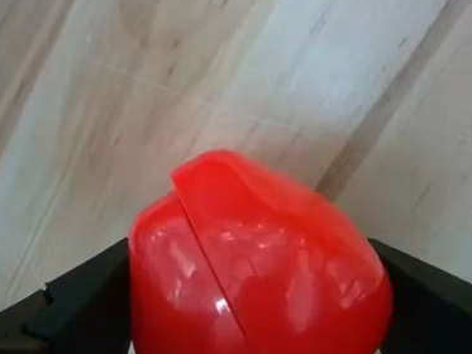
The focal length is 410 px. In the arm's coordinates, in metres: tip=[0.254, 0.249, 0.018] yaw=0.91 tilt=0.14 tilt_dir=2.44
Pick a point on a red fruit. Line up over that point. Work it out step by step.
Red fruit: at (260, 297)
Going straight down, the gripper lands at: (248, 256)
Error right in the image ~ -0.001 m
Error up in the image ~ 0.004 m
Image right, in the arm's axes = (cos(yaw), sin(yaw)) = (cos(0.91), sin(0.91)) = (0.614, 0.790)
Image up, in the arm's axes = (-sin(yaw), cos(yaw)) = (-0.790, 0.614)
Move = error right * image right + error up * image up = -0.001 * (0.614, 0.790) + 0.004 * (-0.790, 0.614) = (-0.004, 0.002) m
Goal = tip + move = (0.254, 0.249) + (-0.004, 0.002) = (0.250, 0.251) m
Distance to move = sqrt((-0.004)**2 + 0.002**2) = 0.004 m
Already lined up (within 0.02 m)? 0.004 < 0.02, so yes
